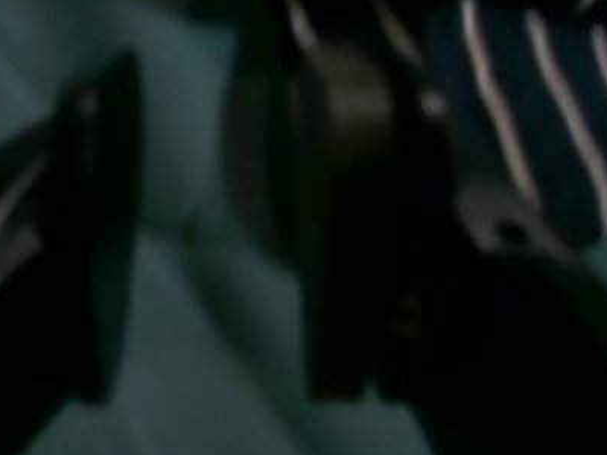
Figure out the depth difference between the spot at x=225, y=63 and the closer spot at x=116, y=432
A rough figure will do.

4cm.

